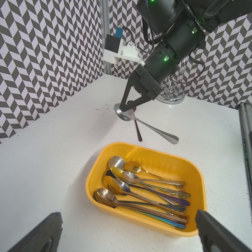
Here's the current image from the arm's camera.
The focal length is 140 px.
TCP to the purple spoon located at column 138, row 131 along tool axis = 14.8 inches.
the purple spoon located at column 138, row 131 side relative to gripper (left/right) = Right.
